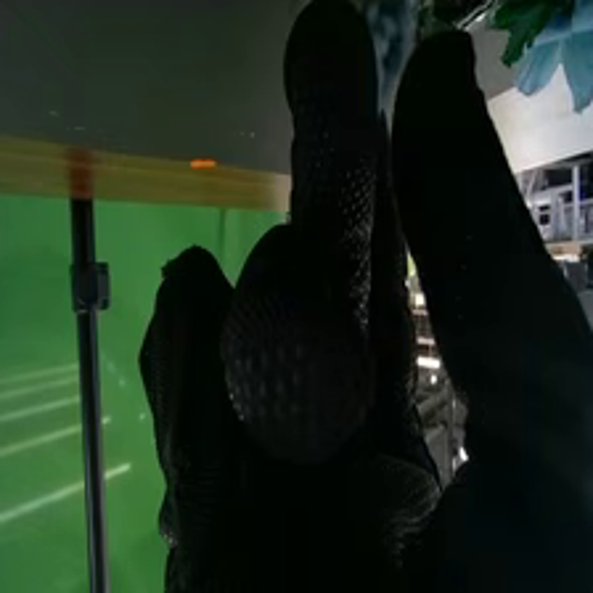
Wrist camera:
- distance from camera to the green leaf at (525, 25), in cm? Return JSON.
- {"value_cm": 12.6}
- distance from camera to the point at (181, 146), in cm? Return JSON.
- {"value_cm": 23.7}
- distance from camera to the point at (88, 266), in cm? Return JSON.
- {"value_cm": 32.0}
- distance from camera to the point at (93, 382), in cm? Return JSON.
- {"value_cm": 32.3}
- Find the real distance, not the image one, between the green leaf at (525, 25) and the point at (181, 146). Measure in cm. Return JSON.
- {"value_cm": 22.0}
